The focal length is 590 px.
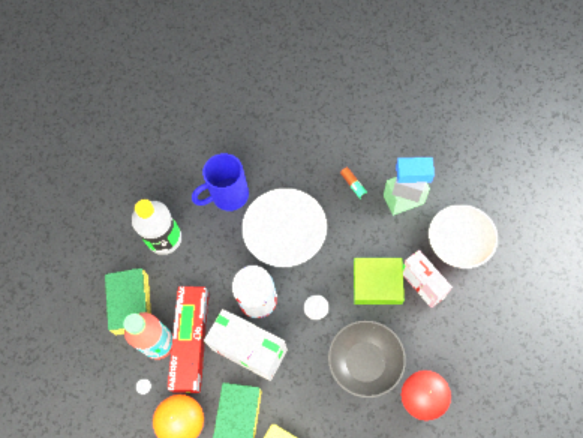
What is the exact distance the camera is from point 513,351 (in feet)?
3.340

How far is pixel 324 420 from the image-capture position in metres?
0.987

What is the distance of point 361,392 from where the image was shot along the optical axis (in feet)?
3.219

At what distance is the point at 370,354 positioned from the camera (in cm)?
102.4

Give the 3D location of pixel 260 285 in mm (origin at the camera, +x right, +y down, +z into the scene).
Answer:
(-53, 111, 979)

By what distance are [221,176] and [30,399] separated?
529 mm

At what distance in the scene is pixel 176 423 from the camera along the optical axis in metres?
0.925

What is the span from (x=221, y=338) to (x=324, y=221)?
298 mm

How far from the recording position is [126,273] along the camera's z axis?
3.507 ft

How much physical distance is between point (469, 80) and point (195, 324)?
2.452 feet

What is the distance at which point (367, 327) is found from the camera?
102.3 cm

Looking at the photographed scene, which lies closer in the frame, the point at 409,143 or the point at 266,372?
the point at 266,372

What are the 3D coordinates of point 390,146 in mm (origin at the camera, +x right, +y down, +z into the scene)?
(197, -144, 1191)

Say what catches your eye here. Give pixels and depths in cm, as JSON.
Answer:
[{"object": "box", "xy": [378, 281], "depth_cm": 104.9}, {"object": "bottle", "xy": [149, 335], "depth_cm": 93.7}, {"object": "mug", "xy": [224, 176], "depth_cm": 116.5}]

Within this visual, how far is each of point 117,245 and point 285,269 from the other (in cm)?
32.6

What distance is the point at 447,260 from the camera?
1.072m
